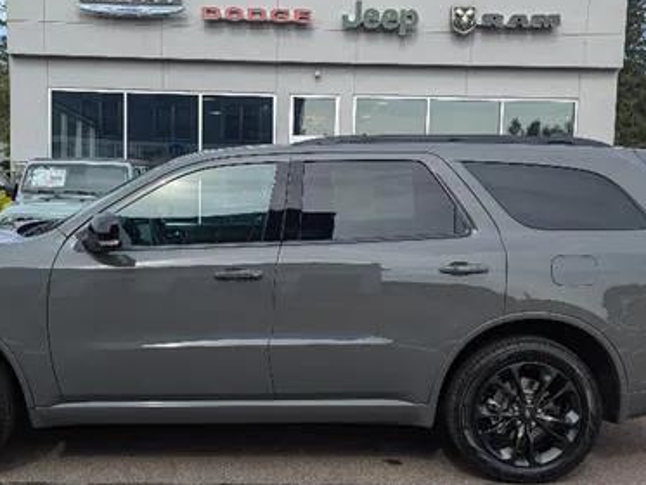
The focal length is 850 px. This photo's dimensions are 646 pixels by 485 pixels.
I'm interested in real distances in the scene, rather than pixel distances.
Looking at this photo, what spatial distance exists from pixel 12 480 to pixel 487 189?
2.94 meters

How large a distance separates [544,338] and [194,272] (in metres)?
1.86

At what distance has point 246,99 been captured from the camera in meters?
19.6

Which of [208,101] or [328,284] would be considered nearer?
[328,284]

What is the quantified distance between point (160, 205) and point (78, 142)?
51.2 ft

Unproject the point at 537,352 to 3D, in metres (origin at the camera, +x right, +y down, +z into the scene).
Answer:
(1.11, 0.57, 4.46)

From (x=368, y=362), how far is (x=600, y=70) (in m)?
17.5

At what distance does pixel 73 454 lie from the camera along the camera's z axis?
4.73 meters

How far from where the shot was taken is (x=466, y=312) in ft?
14.4

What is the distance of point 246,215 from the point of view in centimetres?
446

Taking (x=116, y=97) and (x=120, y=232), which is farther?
(x=116, y=97)

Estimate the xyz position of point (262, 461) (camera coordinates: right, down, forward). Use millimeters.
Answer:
(-339, 1227, 4711)

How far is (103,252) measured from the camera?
423 cm

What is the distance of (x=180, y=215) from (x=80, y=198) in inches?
274

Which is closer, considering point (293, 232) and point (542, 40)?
point (293, 232)

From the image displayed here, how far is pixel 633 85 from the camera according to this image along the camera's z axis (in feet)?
240

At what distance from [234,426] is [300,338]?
119 cm

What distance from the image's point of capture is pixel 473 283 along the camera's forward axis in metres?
4.40

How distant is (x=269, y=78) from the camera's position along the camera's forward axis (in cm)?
1951

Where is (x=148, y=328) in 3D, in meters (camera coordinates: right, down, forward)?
(-0.89, 0.44, 4.27)

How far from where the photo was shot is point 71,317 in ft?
13.9
